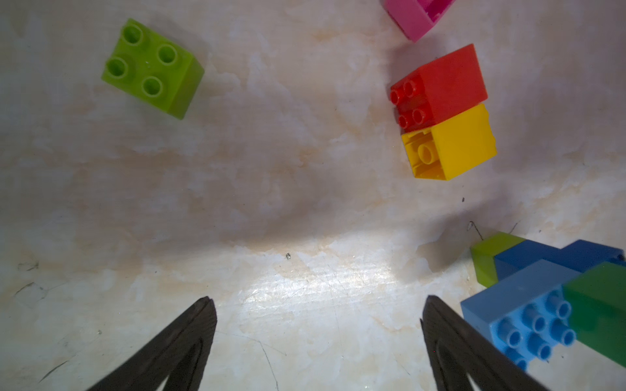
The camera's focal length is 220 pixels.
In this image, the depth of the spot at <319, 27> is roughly 13.9 cm.
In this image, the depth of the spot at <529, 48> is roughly 17.1 cm.
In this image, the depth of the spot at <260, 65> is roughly 13.4 cm.
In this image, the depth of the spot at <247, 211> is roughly 14.0 cm.
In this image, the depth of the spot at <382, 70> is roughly 14.9 cm.
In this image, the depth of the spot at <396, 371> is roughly 17.1 cm.
